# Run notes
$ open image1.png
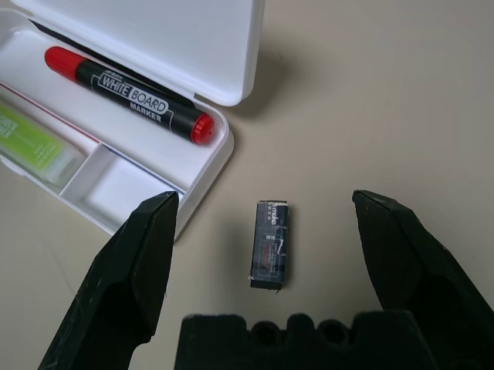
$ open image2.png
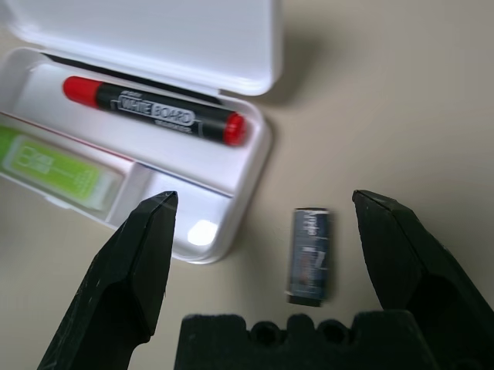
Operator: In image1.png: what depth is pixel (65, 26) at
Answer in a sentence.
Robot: Pixel (65, 26) lies at roughly 0.196 m from the camera.
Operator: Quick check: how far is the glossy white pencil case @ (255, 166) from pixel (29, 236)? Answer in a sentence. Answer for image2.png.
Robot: The distance of the glossy white pencil case @ (255, 166) from pixel (29, 236) is about 0.146 m.
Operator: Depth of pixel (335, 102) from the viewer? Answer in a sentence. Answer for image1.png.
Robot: Looking through the camera, pixel (335, 102) is about 0.180 m away.
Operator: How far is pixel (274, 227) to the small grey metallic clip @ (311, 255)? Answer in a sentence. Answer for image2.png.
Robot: The Euclidean distance from pixel (274, 227) to the small grey metallic clip @ (311, 255) measures 0.026 m.
